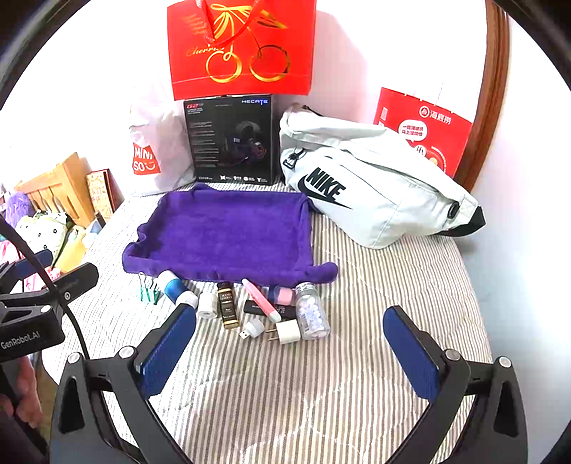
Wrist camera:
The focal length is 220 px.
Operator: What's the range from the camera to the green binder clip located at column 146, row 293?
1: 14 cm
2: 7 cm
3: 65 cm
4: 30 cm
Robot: 4
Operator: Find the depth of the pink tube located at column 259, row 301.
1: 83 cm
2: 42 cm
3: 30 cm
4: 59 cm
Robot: 3
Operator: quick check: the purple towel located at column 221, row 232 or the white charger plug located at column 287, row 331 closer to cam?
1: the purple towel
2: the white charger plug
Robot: 2
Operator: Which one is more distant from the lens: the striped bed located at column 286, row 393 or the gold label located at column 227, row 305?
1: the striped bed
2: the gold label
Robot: 2
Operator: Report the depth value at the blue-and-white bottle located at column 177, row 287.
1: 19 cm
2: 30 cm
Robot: 2
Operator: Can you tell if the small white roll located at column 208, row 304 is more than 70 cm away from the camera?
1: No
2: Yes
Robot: 1
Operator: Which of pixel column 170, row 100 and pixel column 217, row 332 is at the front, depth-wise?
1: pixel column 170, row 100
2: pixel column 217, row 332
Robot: 2
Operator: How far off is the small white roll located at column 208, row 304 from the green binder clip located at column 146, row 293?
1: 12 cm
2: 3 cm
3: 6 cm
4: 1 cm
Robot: 1
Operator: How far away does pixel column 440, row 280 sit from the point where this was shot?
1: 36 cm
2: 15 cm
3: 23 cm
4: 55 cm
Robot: 1
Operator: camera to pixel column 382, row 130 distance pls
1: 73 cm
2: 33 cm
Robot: 2
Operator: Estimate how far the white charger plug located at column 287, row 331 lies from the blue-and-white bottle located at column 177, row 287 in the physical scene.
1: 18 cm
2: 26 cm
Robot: 1
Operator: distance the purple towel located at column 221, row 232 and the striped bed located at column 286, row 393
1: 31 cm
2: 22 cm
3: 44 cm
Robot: 1
